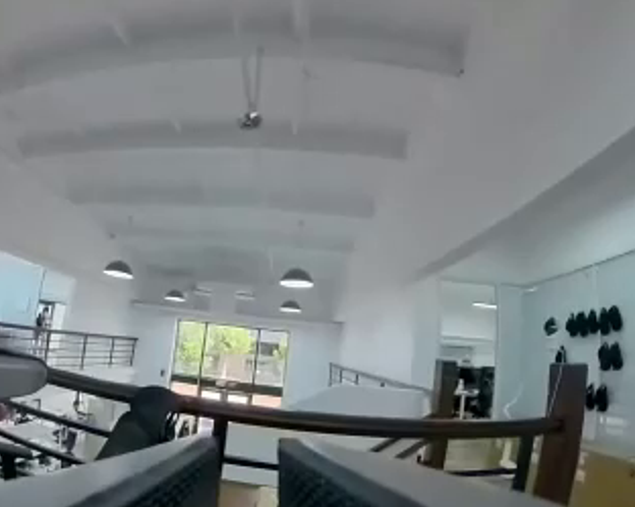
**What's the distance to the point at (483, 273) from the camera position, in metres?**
3.98 m

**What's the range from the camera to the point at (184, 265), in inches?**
229 in

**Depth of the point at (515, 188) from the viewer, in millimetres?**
1753 mm

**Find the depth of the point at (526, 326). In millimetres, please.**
3819 mm

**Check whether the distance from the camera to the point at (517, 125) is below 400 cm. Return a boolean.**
true

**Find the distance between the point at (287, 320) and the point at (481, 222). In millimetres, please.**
4413 mm

